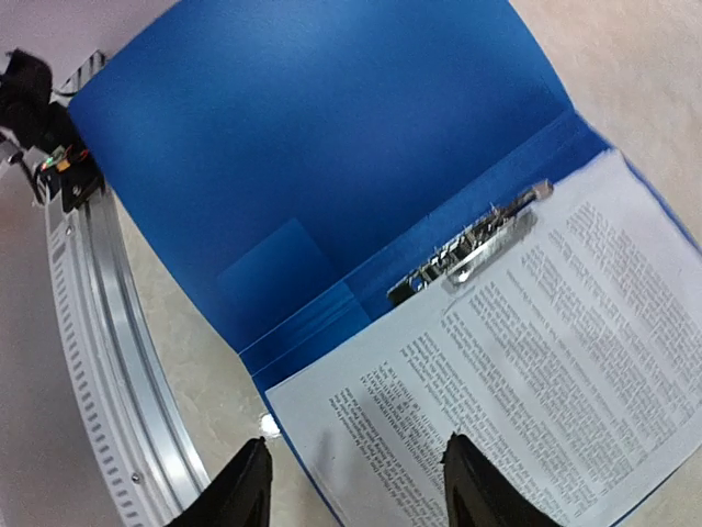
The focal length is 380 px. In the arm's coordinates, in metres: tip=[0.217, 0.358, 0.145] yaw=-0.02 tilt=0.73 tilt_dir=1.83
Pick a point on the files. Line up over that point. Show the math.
Files: at (550, 352)
Where the gripper would land: (407, 402)
Gap right in the picture ≈ 0.089 m
Gap up in the picture ≈ 0.024 m
Picture right, in the arm's axes = (cos(yaw), sin(yaw)) = (cos(-0.02), sin(-0.02)) = (1.000, -0.020)
Picture up, in the arm's axes = (-sin(yaw), cos(yaw)) = (0.020, 1.000)
Move = gap right · picture right + gap up · picture up = 0.089 · (1.000, -0.020) + 0.024 · (0.020, 1.000) = (0.089, 0.022) m
Target = tip + move = (0.217, 0.358) + (0.089, 0.022) = (0.306, 0.380) m
Length of the move = √(0.089² + 0.022²) = 0.092 m
Lined up already (within 0.02 m)? 0.092 ≥ 0.02, so no
